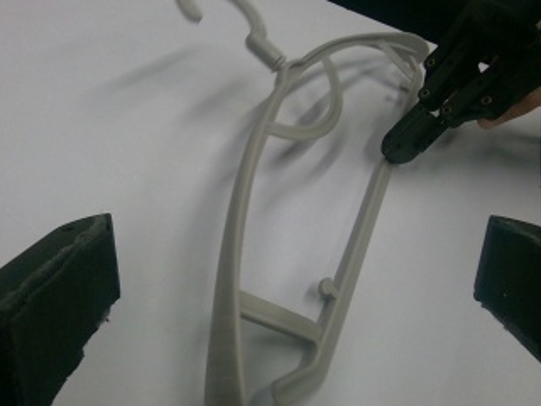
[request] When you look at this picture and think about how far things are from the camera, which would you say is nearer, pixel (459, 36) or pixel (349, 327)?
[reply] pixel (349, 327)
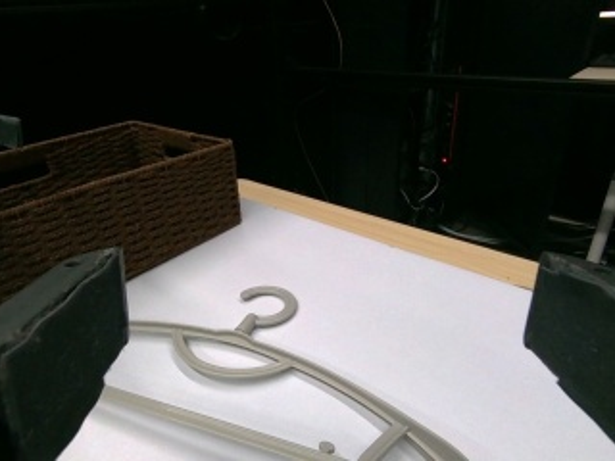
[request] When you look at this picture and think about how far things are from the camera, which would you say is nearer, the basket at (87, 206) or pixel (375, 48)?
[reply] basket at (87, 206)
